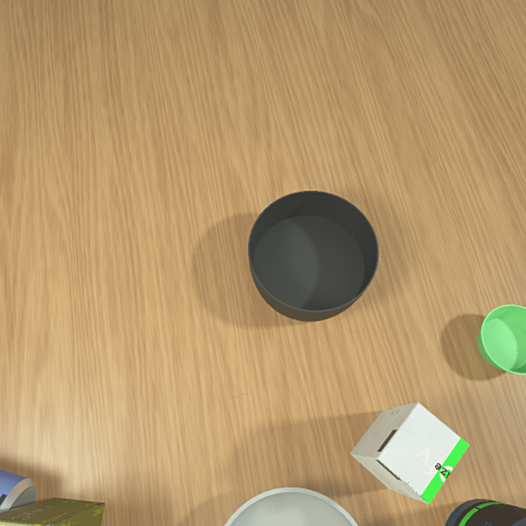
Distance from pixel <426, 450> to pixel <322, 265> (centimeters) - 19 cm
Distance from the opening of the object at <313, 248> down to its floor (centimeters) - 4 cm
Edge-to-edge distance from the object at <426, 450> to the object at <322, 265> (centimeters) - 8 cm
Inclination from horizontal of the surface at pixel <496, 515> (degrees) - 90 degrees
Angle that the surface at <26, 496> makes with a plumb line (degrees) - 0 degrees
